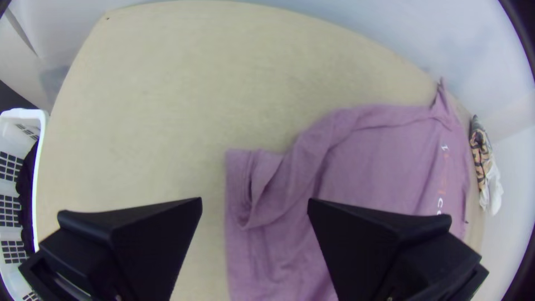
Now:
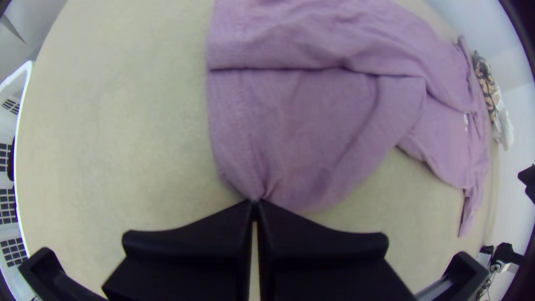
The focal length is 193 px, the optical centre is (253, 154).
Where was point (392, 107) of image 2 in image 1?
hidden
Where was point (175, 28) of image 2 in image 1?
[168, 158]
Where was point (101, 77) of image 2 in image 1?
[112, 184]
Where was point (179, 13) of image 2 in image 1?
[172, 139]
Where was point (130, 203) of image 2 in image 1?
hidden
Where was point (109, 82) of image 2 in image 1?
[119, 193]
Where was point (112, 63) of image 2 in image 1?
[120, 175]
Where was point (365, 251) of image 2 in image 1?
on the gripper
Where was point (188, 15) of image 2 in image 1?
[179, 145]
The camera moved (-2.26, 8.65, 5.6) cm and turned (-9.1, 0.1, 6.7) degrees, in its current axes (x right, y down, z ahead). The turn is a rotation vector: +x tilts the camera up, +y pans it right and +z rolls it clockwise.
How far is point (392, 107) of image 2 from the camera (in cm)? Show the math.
In image 1: hidden, so can't triangulate
Depth by eye ~ 12.6 cm
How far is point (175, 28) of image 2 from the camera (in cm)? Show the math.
In image 1: (168, 158)
Lens distortion: too large to triangulate
Depth by eye ~ 12.0 cm
